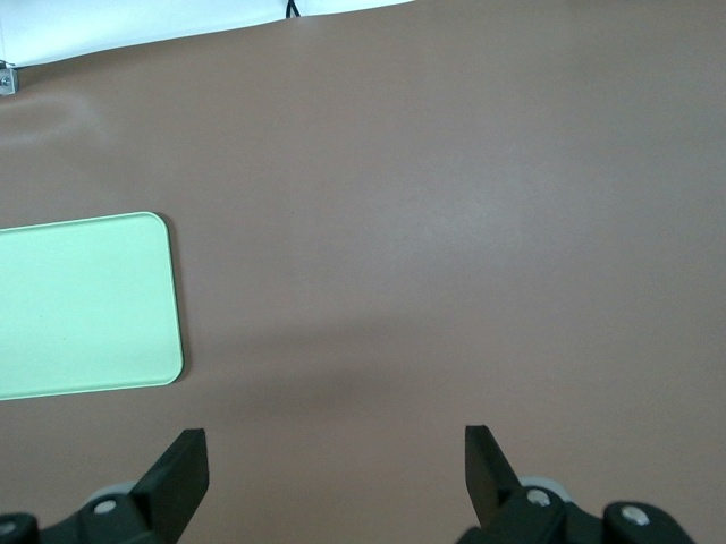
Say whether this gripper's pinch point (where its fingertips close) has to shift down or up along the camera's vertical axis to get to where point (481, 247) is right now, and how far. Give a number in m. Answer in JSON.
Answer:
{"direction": "up", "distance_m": 0.098}

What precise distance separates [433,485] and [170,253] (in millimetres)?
529

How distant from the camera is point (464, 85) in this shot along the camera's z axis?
2.062 ft

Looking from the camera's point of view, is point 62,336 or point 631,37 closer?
point 631,37

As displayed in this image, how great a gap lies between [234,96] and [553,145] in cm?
47.2

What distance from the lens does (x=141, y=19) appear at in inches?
25.31

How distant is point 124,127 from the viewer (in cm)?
67.1

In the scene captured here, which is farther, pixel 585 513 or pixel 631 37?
pixel 631 37

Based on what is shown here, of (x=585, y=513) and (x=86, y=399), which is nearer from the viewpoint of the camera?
(x=585, y=513)

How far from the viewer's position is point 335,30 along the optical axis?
641 millimetres

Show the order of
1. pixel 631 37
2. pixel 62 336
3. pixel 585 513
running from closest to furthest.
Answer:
pixel 585 513 → pixel 631 37 → pixel 62 336

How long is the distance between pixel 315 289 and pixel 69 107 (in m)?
0.480

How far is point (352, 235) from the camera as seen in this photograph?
2.126 ft

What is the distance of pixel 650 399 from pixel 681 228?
0.247 metres

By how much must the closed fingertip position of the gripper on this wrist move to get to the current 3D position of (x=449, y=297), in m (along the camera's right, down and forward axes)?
(0.133, -0.025, 0.476)

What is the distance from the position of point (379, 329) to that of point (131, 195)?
433 mm

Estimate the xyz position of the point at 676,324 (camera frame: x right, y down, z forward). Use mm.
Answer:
(440, 72, 615)

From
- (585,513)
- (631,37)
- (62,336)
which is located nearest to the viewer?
(585,513)

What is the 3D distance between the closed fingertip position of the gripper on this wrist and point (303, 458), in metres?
0.553

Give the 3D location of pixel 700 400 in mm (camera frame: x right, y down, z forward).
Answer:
(474, 180, 615)

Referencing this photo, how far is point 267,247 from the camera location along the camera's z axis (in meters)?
0.659

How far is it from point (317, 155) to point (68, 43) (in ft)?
1.362

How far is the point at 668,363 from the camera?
617 mm

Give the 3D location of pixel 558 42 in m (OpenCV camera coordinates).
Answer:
(0.273, -0.328, 0.616)

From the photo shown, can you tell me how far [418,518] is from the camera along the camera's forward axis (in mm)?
652

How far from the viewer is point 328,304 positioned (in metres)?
0.654

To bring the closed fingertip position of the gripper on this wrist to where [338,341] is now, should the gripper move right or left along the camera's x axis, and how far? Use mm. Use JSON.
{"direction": "left", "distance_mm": 30}
